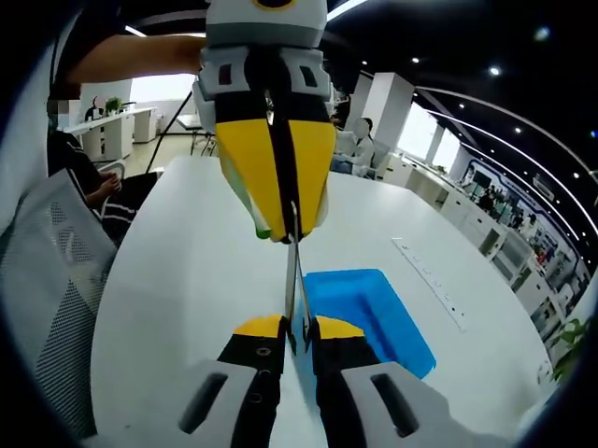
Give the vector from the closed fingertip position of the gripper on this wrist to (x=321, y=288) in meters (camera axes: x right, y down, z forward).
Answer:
(0.023, 0.015, 0.117)

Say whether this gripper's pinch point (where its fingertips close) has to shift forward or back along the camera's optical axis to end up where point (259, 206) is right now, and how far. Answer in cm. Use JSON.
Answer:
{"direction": "back", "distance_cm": 5.9}

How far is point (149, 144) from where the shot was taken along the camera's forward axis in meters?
2.68

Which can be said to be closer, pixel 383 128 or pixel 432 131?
pixel 383 128

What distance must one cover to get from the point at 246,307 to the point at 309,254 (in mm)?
151

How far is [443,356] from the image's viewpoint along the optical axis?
0.669 feet

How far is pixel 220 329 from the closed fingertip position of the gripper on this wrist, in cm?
12.4

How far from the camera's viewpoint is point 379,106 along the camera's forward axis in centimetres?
326.8

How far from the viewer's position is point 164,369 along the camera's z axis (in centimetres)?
12.4

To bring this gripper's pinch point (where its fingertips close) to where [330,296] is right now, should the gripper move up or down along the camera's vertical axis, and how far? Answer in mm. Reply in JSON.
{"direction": "down", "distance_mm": 32}

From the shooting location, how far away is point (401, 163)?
291.5 cm

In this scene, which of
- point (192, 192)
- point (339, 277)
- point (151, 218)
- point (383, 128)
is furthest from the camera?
point (383, 128)

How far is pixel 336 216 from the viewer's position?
48.4 centimetres

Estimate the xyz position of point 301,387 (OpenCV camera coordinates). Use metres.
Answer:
(0.000, 0.165, 0.155)

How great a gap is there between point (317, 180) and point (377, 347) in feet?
0.79

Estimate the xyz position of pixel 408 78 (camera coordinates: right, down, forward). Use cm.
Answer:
(230.0, -319.2, 283.9)

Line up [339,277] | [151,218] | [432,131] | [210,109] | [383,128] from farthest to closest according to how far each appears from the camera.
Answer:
[432,131] → [383,128] → [151,218] → [339,277] → [210,109]

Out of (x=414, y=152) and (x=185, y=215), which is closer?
(x=185, y=215)

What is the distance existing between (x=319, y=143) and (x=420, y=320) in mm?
332

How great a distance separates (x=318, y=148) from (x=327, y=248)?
301 millimetres

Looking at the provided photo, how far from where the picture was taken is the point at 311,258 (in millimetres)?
332

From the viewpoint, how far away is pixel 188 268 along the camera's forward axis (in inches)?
9.47

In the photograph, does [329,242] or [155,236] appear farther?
[329,242]

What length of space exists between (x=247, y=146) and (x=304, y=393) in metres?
0.22

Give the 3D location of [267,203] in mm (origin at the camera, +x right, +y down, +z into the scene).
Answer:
(-11, -9, 67)

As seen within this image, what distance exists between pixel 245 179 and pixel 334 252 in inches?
12.26

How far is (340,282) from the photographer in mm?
249
